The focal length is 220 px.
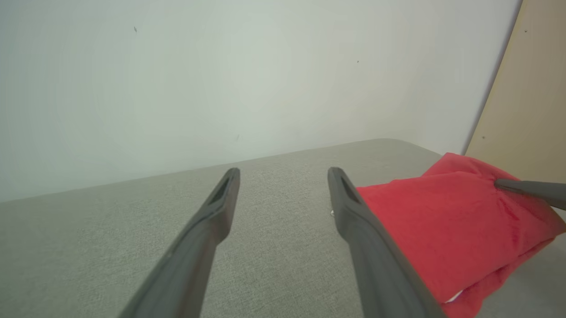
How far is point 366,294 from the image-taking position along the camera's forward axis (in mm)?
67

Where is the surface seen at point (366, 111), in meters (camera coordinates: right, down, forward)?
(0.282, -0.162, 0.754)

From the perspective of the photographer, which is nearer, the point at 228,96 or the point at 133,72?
the point at 133,72

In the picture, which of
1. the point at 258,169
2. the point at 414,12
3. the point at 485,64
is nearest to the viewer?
the point at 258,169

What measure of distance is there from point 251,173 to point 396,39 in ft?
2.137

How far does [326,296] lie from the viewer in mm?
194

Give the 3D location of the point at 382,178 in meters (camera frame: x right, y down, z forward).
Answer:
(0.177, 0.035, 0.392)

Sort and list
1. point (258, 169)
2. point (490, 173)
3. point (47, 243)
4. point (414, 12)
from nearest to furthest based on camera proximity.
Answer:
point (47, 243) < point (490, 173) < point (258, 169) < point (414, 12)

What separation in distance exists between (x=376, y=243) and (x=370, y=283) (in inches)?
0.49

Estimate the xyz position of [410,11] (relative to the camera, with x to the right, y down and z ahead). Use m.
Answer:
(0.393, -0.455, 0.678)

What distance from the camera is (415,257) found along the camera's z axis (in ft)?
0.704

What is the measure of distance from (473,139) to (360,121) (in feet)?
2.306

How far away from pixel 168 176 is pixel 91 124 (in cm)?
22.3

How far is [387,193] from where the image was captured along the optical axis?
269 mm

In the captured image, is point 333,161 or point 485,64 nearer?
point 333,161

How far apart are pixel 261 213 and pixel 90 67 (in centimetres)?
43.2

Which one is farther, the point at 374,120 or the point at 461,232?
the point at 374,120

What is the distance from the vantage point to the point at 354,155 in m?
0.493

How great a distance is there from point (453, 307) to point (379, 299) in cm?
21.3

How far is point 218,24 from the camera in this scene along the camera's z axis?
1.554ft

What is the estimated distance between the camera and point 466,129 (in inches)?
43.26

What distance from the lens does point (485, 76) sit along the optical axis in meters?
0.990

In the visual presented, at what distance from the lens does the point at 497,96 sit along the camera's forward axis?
902 millimetres
